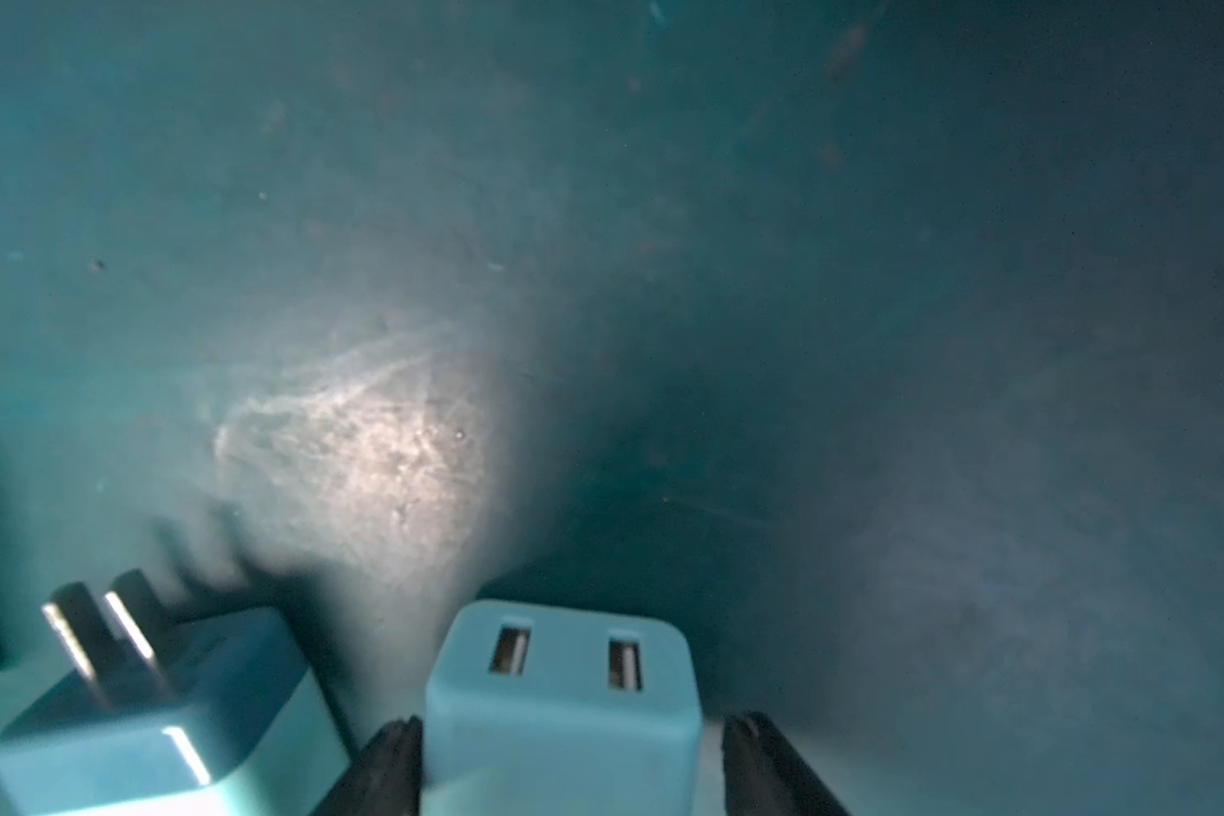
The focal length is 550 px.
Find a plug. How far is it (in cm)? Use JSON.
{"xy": [564, 723], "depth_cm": 7.8}
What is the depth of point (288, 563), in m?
0.10
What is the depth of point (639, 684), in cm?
8.4
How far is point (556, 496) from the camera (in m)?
0.10
